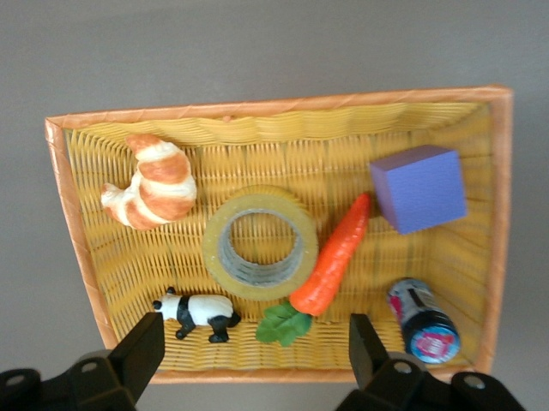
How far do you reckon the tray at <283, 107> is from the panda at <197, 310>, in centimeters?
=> 23.3 cm
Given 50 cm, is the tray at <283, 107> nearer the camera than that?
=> yes
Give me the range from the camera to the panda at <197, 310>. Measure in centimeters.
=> 36.3 cm
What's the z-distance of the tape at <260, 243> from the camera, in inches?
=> 14.8 in
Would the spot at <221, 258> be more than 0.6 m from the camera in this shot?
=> no
